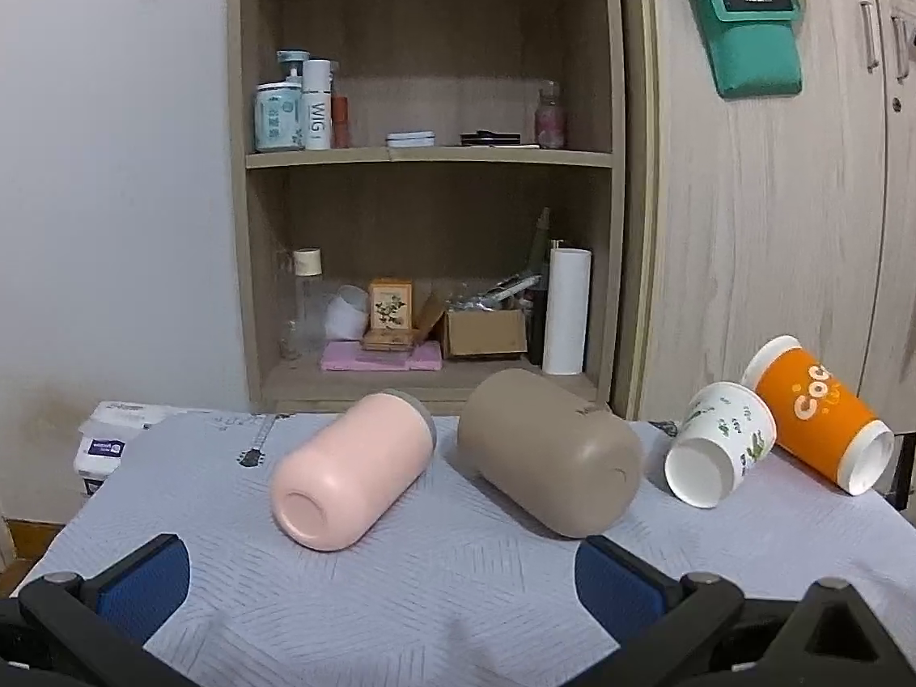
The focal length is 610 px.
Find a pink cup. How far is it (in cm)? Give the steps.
Pixel: (343, 478)
Edges: (318, 434), (389, 505)
Size in pixels = √((389 − 318)² + (505 − 434)²) = 100 px
True size ≈ 5.7 cm
Depth = focal length × true size / size in pixels = 610 × 5.7 / 100 = 34.8 cm
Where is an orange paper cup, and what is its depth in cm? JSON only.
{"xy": [829, 427], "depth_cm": 36.2}
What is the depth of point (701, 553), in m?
0.313
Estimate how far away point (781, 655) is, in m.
0.064
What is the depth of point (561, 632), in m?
0.266
